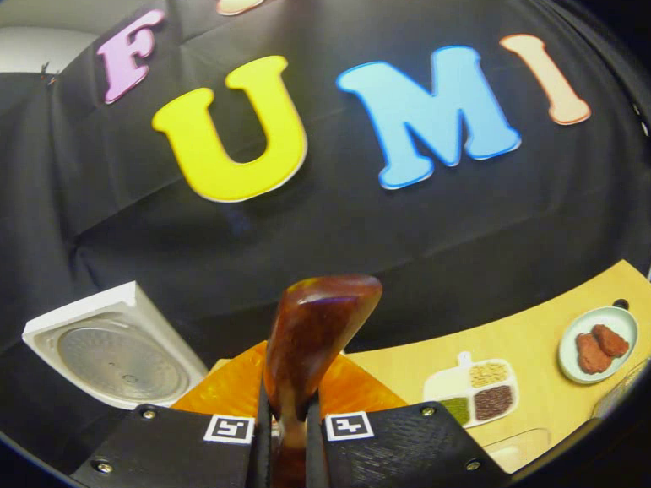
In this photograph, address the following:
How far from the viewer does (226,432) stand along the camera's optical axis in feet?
0.191

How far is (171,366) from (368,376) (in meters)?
0.278

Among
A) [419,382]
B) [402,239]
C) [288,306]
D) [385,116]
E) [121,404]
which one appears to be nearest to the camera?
[288,306]

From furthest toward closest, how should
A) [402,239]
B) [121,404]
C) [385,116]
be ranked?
1. [402,239]
2. [385,116]
3. [121,404]

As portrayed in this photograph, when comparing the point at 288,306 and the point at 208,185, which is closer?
the point at 288,306

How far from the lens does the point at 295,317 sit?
70mm

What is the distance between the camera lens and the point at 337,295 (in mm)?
70

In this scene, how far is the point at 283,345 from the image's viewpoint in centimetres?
7.4

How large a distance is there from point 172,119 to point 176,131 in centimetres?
3.8

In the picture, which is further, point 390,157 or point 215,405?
point 390,157

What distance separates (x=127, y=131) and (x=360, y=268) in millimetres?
699

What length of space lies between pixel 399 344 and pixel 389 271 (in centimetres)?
23.8

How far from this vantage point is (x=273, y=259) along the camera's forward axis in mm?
599

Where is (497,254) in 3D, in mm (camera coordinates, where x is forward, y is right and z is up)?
(548, 407, -33)

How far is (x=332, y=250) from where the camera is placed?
1.920 feet

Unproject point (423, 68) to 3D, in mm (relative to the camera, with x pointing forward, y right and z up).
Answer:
(447, 231, 418)

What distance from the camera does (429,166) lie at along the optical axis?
52.0 cm

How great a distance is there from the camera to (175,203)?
561mm

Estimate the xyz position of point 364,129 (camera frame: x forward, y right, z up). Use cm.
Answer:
(50.6, 8.5, 25.9)

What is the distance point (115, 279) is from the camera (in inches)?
23.66

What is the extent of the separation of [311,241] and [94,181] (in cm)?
62.2

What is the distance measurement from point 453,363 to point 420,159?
46.1 centimetres

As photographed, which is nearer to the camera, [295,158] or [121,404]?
[121,404]
